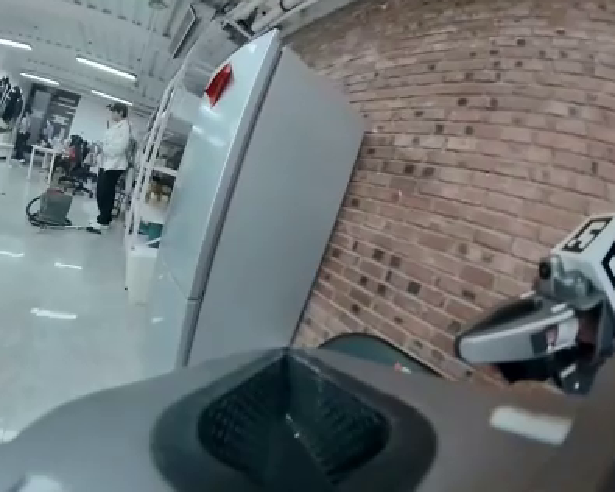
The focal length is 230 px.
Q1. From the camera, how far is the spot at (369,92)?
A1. 100.8cm

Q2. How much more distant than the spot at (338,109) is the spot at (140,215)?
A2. 84.8cm

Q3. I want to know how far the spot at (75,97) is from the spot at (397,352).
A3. 612.6cm

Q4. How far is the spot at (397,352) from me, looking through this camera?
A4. 54.9cm

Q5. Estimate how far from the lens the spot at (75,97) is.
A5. 278.5cm

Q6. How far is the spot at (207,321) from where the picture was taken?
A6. 72.0cm

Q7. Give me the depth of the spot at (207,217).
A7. 60.4cm

